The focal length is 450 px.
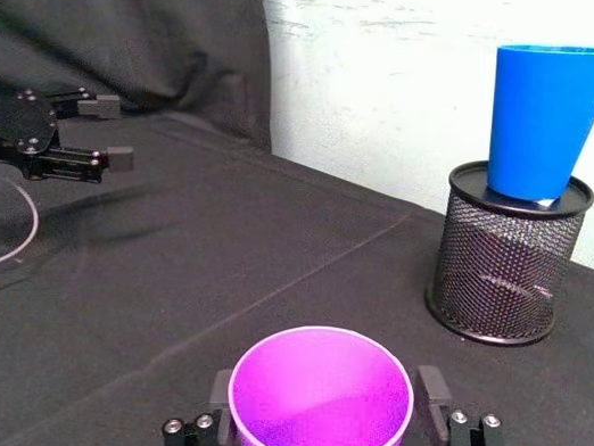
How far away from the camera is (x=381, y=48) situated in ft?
2.558

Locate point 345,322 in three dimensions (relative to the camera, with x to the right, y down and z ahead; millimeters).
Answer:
(34, 70, 314)

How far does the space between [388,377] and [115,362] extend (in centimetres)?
19.2

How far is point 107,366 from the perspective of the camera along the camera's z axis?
27.1 cm

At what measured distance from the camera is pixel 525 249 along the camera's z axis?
0.850ft

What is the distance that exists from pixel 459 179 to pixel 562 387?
0.140 metres

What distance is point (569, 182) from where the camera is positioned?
291 mm

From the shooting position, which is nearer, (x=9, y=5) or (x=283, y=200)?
(x=283, y=200)

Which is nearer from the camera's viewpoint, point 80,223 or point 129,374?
point 129,374

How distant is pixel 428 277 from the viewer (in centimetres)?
36.4

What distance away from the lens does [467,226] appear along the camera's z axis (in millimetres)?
277

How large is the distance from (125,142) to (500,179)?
571 mm

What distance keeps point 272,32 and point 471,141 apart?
509 mm

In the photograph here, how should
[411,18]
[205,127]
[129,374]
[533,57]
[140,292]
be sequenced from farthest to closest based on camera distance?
[205,127] > [411,18] > [140,292] > [129,374] > [533,57]

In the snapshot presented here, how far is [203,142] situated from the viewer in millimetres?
686

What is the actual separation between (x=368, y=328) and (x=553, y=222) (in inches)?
5.22

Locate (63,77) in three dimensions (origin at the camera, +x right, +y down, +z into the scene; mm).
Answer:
(-370, -229, 709)

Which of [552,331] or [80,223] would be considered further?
[80,223]

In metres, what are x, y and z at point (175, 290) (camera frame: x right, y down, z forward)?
(-0.094, 0.053, 0.345)

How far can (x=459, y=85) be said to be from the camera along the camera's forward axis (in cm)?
69.4

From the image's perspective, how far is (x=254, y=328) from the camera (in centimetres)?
30.6

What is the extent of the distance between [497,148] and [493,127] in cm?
1.3

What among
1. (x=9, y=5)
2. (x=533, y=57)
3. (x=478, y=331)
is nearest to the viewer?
(x=533, y=57)
